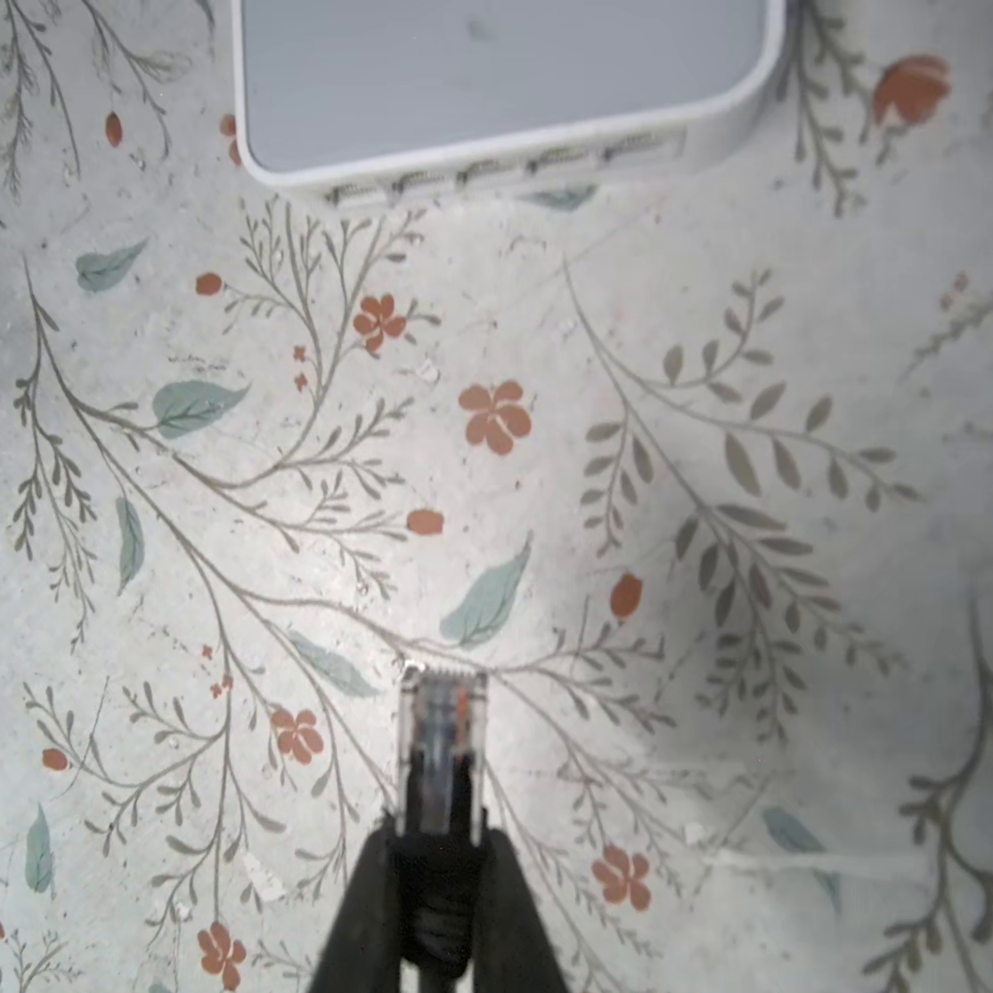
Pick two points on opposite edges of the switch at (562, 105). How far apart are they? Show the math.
Physical span ≈ 10.4 cm
Opposite edges: (235, 105), (763, 105)
Apparent span = 763 − 235 = 528 px
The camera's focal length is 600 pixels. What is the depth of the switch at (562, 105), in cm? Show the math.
Distance from the camera = focal length × physical span ÷ apparent span = 600 × 10.4 ÷ 528 = 11.8 cm
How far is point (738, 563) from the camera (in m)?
0.13
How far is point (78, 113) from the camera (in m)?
0.17
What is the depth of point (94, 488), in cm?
17.8
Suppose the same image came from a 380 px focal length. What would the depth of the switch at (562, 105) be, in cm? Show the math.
Distance from the camera = focal length × physical span ÷ apparent span = 380 × 10.4 ÷ 528 = 7.5 cm
